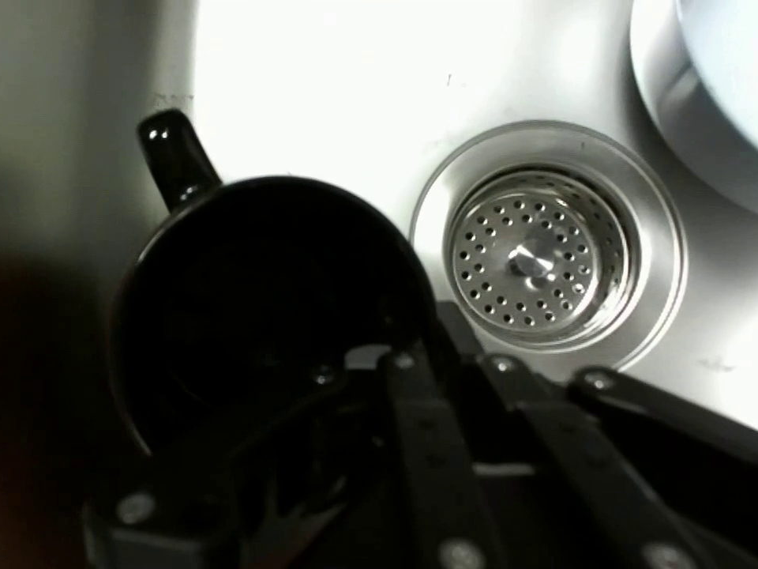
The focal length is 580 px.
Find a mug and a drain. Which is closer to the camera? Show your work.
Mug: at (275, 279), depth: about 19.3 cm
Drain: at (549, 238), depth: about 27.9 cm
Compare the depths: 19.3 < 27.9
Answer: mug
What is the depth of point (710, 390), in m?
0.263
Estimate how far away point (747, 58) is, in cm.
27.5
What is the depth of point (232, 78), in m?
0.294
